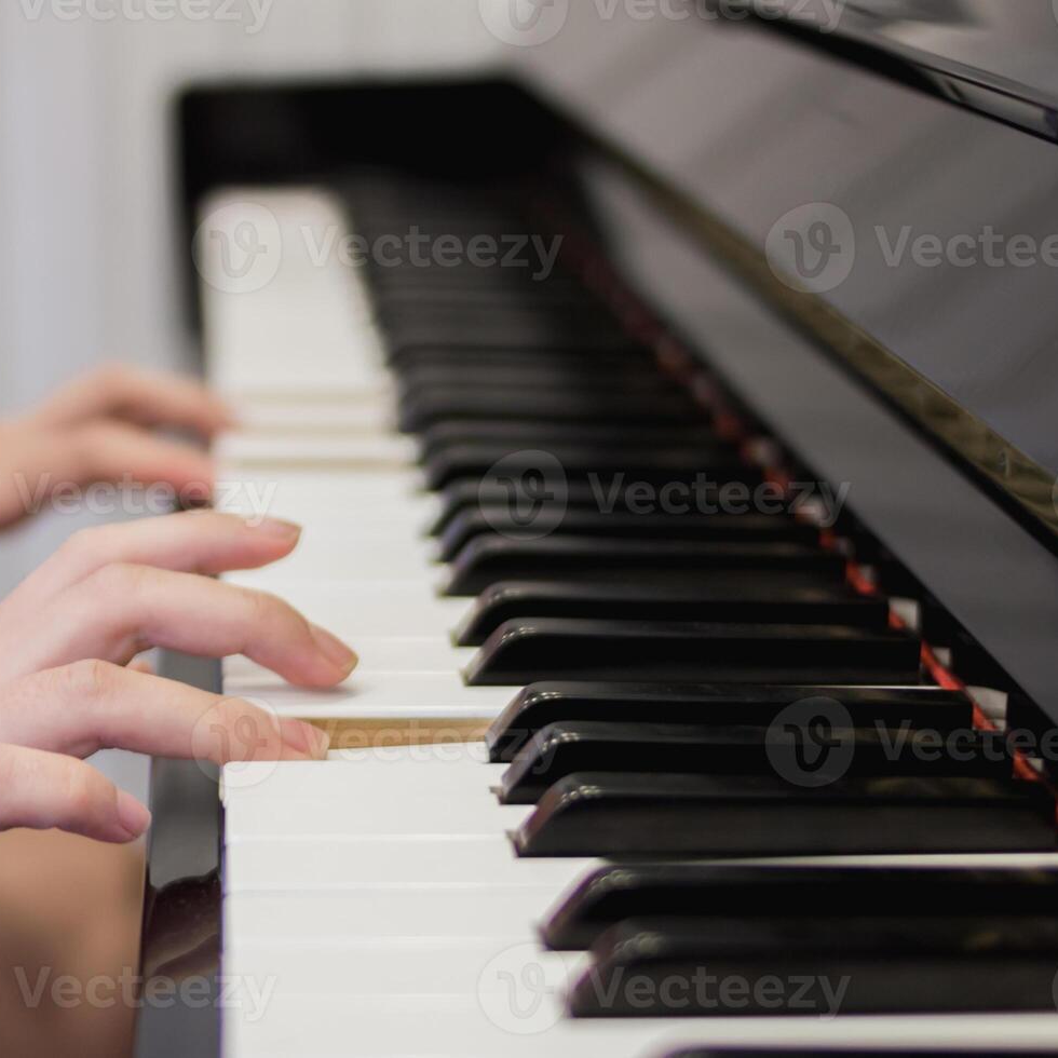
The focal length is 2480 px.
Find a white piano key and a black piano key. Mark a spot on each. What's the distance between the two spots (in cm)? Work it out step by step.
White piano key: at (389, 864), depth ≈ 40.8 cm
Black piano key: at (783, 815), depth ≈ 40.9 cm
Gap across the image ≈ 6.5 cm
Depth gap = 40.9 − 40.8 = 0.1 cm
Total distance = √(gap across the image² + depth gap²) = √(6.5² + 0.1²) = 6.5 cm
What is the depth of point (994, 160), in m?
0.441
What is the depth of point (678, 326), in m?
0.586
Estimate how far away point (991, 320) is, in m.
0.430
